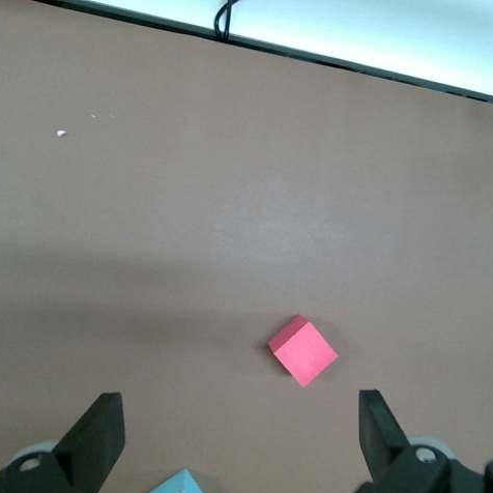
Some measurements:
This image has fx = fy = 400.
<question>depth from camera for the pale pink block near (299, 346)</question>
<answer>49.8 centimetres</answer>
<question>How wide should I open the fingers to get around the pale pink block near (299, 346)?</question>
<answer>7.4 centimetres</answer>
